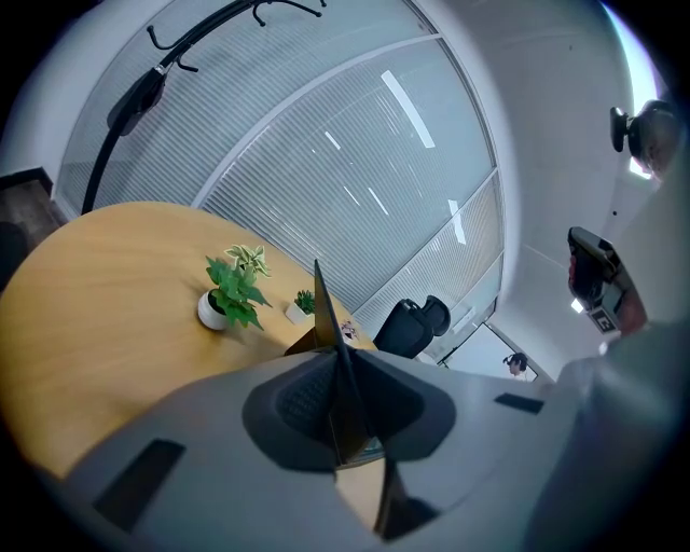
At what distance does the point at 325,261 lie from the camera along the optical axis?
85.2 cm

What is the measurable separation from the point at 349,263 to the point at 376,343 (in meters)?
0.58

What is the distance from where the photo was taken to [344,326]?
476mm

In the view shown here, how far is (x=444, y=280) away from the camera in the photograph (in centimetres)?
128.9

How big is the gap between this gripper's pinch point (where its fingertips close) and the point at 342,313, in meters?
0.67

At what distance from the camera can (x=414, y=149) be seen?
69.9 centimetres

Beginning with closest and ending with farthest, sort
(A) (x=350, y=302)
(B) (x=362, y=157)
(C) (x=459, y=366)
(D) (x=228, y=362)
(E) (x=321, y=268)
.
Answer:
(D) (x=228, y=362) → (B) (x=362, y=157) → (E) (x=321, y=268) → (A) (x=350, y=302) → (C) (x=459, y=366)

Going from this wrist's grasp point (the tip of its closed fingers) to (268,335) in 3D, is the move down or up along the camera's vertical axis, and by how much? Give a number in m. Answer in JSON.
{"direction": "down", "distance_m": 0.064}

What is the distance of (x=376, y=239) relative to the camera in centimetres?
89.4

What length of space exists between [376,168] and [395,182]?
5.10 inches

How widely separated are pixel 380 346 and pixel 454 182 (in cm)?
119.8

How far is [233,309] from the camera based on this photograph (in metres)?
0.18

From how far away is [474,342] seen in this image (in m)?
1.94

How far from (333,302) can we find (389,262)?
45.5 cm

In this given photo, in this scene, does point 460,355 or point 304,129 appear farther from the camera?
point 460,355

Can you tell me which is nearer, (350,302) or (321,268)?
(321,268)

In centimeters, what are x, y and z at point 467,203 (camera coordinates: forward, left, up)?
(98.0, -90.7, 52.5)

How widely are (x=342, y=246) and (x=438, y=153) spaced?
79.9cm

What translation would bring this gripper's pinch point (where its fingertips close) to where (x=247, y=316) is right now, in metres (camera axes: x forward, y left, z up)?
(0.082, 0.137, -0.003)

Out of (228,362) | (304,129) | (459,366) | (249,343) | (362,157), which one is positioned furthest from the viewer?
(459,366)

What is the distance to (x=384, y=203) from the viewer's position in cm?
80.3

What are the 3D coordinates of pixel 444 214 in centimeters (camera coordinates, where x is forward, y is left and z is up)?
(96.4, -67.7, 40.7)

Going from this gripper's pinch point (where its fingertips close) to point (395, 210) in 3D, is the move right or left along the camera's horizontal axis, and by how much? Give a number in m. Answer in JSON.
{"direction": "right", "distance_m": 0.270}

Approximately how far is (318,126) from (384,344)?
3.938 ft

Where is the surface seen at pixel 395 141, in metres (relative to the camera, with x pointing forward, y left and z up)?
(0.655, -0.249, 0.656)

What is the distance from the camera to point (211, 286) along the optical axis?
247mm

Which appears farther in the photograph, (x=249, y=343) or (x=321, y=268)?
(x=321, y=268)
